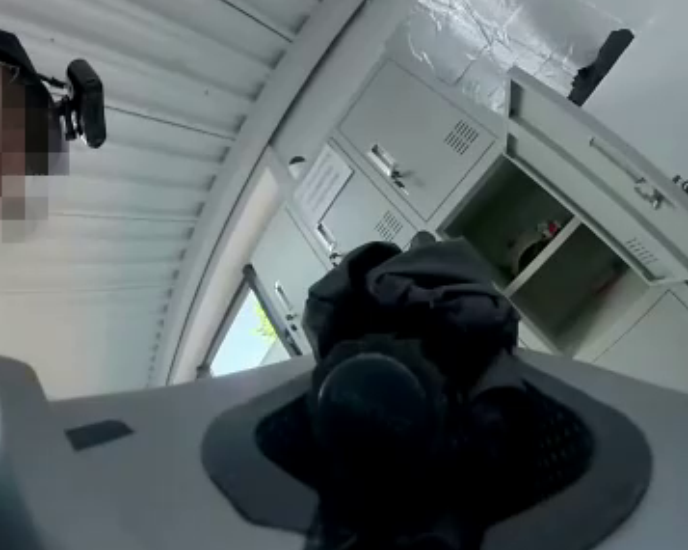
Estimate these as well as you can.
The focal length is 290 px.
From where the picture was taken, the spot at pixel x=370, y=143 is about 72.8 centimeters away.
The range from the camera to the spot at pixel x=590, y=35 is 38.2 centimeters.
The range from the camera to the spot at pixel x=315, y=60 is 130.1 centimeters.
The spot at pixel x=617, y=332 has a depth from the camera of 42.0 centimeters.
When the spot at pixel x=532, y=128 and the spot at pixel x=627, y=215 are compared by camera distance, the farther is the spot at pixel x=532, y=128.
